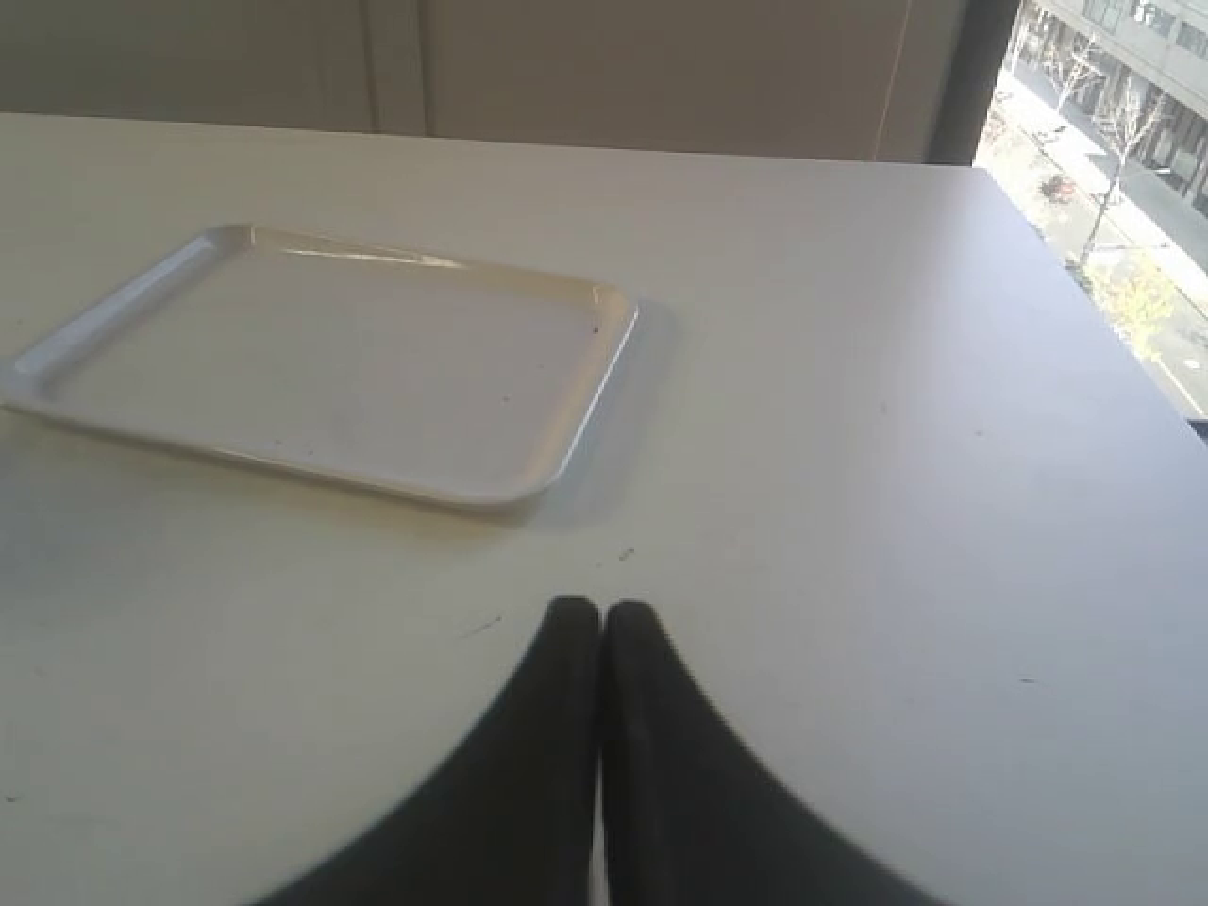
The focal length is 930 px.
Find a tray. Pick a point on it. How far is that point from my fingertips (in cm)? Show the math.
Where the fingertips would meet: at (597, 660), depth ≈ 12.0 cm
Tray: at (342, 361), depth ≈ 44.6 cm
Forward = object depth - fingertip depth = 44.6 - 12.0 = 32.6 cm
Right of the fingertips ≈ -12.3 cm
Down from the fingertips ≈ -5.7 cm
Distance = √(forward² + right² + down²) = √(32.6² + (-12.3)² + (-5.7)²) = 35.3 cm
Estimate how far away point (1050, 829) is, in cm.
26.3
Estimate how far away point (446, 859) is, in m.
0.063
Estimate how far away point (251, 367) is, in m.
0.438
